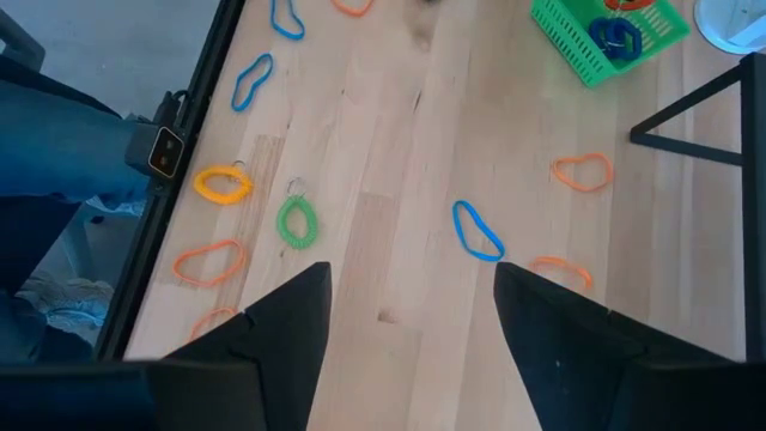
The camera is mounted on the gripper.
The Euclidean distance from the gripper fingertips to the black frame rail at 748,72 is 37.5 centimeters.
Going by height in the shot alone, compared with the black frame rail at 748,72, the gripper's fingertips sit lower.
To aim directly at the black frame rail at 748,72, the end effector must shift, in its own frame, up.
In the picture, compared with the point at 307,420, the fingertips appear higher.
